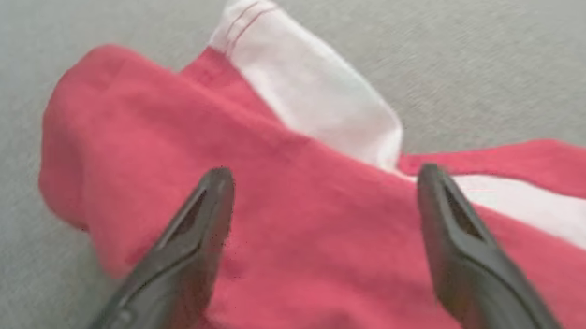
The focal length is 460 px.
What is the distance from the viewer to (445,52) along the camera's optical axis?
0.256m

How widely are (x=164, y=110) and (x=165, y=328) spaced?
9.5 centimetres

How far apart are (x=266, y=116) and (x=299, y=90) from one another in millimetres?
15

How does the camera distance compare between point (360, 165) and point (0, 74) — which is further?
point (0, 74)

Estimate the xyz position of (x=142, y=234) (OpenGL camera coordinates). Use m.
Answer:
(-0.042, -0.020, -0.134)

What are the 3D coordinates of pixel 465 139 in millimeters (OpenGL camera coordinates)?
(79, 11, -205)

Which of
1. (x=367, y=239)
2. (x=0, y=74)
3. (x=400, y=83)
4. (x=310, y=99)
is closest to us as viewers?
(x=367, y=239)

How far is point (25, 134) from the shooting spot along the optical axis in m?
0.239

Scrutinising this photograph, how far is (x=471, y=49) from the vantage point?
25.9cm

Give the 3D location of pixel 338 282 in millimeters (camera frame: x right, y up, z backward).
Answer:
(12, -30, -120)

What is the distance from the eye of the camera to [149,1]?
321 mm

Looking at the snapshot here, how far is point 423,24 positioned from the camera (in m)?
0.282

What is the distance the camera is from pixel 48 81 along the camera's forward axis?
26.5 centimetres

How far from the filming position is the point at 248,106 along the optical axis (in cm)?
17.1

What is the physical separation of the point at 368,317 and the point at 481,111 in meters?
0.145

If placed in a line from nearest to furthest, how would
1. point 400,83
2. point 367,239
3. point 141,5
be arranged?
1. point 367,239
2. point 400,83
3. point 141,5

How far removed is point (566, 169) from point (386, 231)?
6.4cm

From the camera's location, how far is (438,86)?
23.4 centimetres

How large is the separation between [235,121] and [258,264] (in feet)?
0.153

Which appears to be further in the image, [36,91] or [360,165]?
[36,91]

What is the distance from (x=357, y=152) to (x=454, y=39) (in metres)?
0.149

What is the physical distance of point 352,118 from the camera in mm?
162

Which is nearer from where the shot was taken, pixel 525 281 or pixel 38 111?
pixel 525 281
